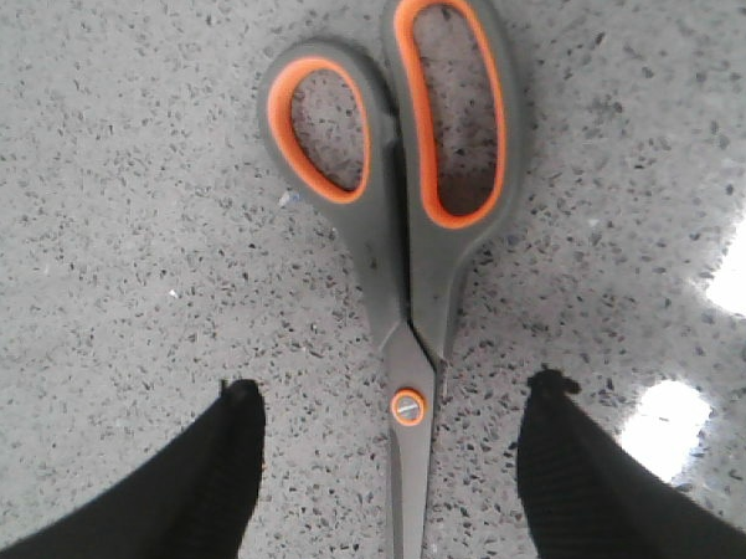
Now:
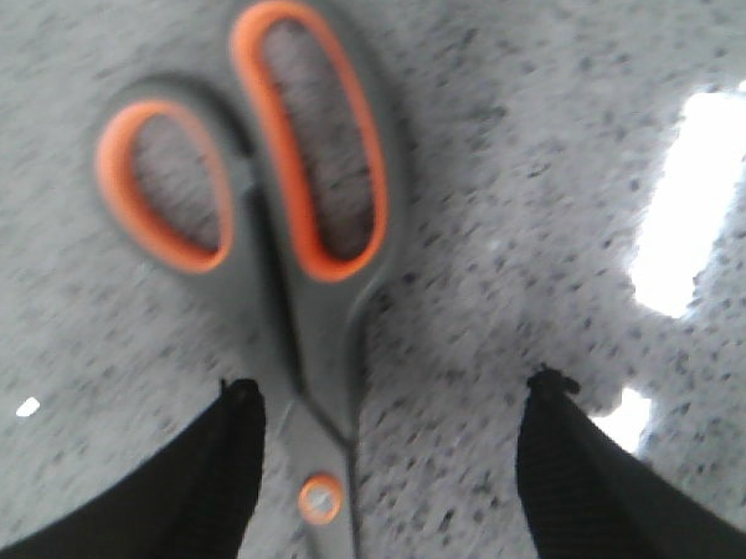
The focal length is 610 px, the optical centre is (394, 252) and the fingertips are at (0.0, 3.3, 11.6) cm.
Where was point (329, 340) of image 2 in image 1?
[436, 278]
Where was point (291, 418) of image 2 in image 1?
[393, 337]
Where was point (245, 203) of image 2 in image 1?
[383, 153]
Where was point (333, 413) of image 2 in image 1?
[429, 340]
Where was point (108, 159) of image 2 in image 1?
[273, 101]
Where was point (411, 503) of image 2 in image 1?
[482, 429]
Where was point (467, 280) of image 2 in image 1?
[564, 248]
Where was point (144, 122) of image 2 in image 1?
[307, 74]
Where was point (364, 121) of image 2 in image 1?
[496, 98]
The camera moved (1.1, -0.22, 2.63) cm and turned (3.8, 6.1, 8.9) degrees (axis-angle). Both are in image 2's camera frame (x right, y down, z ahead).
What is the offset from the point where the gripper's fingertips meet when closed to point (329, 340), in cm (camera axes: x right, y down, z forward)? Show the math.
Match in image 1: (436, 278)
Lens distortion: small
With the camera's turn undone = (436, 278) rotated by (-3.8, -6.1, -8.9) degrees = (378, 317)
Disparity in x = 378 - 329 = 49 px
Pixels from centre = 378 - 394 = -16 px
Depth = (focal length · move right - pixels from centre · move ahead) / disparity = (610 · 1.1 - (-16) · 2.63) / 49 = (671 - (-42.08)) / 49 = 713.08 / 49 = 14.6 cm
Right of the camera = (x - centre x) · depth / focal length = (329 - 394) · 14.6 / 610 = -1.6 cm
Down from the camera = (y - centre y) · depth / focal length = (340 - 252) · 14.6 / 610 = 2.1 cm
From the fingertips = (right, down, depth) - fingertips = (-1.6, 2.1, 14.6) - (0.0, 3.3, 11.6) = (-1.6, -1.2, 3.0) cm
Between the fingers? no
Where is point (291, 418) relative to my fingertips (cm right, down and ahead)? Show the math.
Match in image 1: (393, 337)
Lens distortion: small
With the camera's turn undone = (393, 337) rotated by (-3.8, -6.1, -8.9) degrees = (344, 383)
Disparity in x = 344 - 291 = 53 px
Pixels from centre = 344 - 394 = -50 px
Depth = (focal length · move right - pixels from centre · move ahead) / disparity = (610 · 1.1 - (-50) · 2.63) / 53 = (671 - (-131.5)) / 53 = 802.5 / 53 = 15.1 cm
Right of the camera = (x - centre x) · depth / focal length = (291 - 394) · 15.1 / 610 = -2.5 cm
Down from the camera = (y - centre y) · depth / focal length = (418 - 252) · 15.1 / 610 = 4.1 cm
From the fingertips = (right, down, depth) - fingertips = (-2.5, 4.1, 15.1) - (0.0, 3.3, 11.6) = (-2.5, 0.8, 3.5) cm
Between the fingers? no
